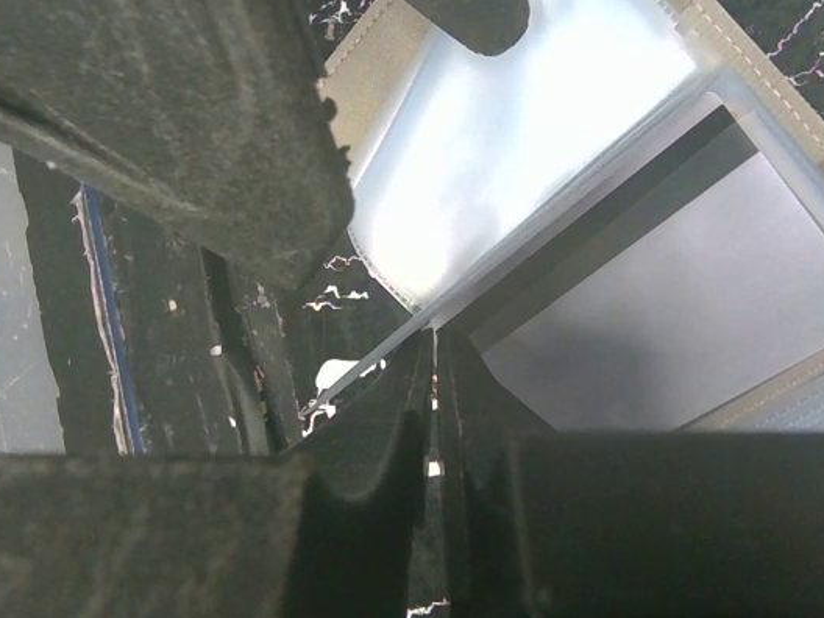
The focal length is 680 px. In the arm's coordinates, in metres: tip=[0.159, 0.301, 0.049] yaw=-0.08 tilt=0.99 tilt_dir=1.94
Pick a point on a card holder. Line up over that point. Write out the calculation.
Card holder: pixel (623, 214)
Going straight down, the gripper lands at: (508, 325)
Offset right in the image ≈ 0.039 m
Offset up in the image ≈ 0.027 m
Image right, in the arm's axes = (cos(yaw), sin(yaw)) = (cos(-0.08), sin(-0.08)) = (0.997, -0.080)
Image up, in the arm's axes = (-sin(yaw), cos(yaw)) = (0.080, 0.997)
Move = offset right × image right + offset up × image up = 0.039 × (0.997, -0.080) + 0.027 × (0.080, 0.997) = (0.041, 0.024) m
Goal = tip + move = (0.159, 0.301) + (0.041, 0.024) = (0.200, 0.325) m
Length of the move = √(0.041² + 0.024²) = 0.048 m
Lined up to begin with (within 0.02 m)? 0.048 ≥ 0.02, so no
